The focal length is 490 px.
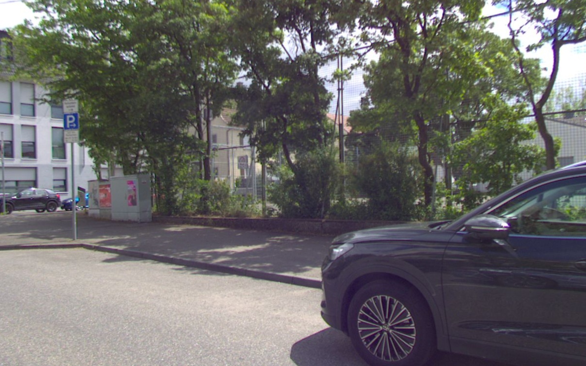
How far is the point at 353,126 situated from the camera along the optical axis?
38.2 feet

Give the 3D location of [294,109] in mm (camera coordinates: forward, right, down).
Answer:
(12486, 49, -1845)

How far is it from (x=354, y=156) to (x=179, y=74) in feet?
18.4

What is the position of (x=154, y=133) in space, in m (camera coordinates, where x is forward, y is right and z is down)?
(15.32, -4.40, -1.52)

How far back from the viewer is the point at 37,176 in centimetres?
3314

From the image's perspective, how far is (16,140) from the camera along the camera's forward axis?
3217 centimetres

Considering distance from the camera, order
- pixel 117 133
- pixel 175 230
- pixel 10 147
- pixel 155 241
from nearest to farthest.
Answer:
pixel 155 241 → pixel 175 230 → pixel 117 133 → pixel 10 147

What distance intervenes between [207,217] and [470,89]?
894 cm

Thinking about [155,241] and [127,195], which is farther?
[127,195]

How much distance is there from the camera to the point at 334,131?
42.1 ft

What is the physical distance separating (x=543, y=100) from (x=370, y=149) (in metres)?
3.78

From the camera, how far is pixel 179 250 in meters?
10.5

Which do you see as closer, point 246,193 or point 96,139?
point 246,193

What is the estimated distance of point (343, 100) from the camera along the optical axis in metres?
13.0

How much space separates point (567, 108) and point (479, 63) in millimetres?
1990

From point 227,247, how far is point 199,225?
13.9 ft

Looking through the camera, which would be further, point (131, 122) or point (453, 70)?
point (131, 122)

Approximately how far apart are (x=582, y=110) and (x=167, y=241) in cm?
944

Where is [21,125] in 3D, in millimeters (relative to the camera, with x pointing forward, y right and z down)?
(32455, -18400, -3763)

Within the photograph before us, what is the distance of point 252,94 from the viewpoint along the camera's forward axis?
43.1 ft

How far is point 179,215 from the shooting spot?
624 inches

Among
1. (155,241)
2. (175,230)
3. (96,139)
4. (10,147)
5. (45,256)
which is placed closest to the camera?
(45,256)

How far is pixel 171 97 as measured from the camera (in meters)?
14.3
